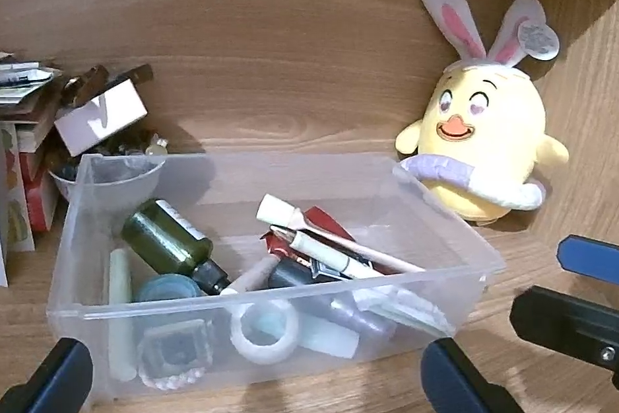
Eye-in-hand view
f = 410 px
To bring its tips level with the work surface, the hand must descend 3.8 inches.
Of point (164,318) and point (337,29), point (164,318) is lower.
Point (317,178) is 2.2 inches above the work surface.
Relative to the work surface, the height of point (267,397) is 0.0 inches.
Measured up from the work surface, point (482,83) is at 6.1 inches.
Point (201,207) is 1.2 inches above the work surface.
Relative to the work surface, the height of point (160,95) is 3.7 inches.
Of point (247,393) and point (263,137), point (263,137) is higher.
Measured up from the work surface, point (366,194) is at 1.5 inches.
